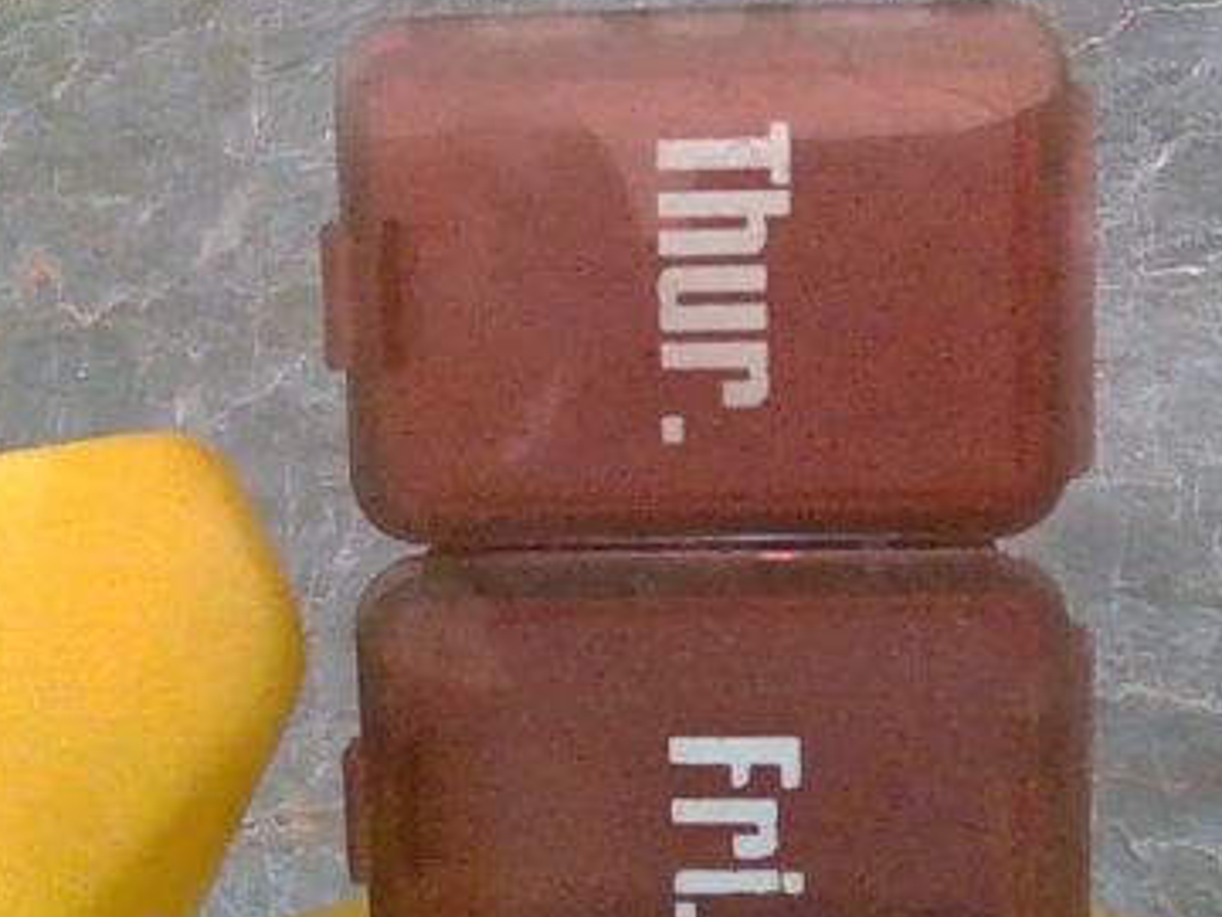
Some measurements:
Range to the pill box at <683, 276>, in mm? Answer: 68mm
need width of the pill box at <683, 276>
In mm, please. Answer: 27mm
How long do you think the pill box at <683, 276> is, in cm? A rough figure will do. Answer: 4cm
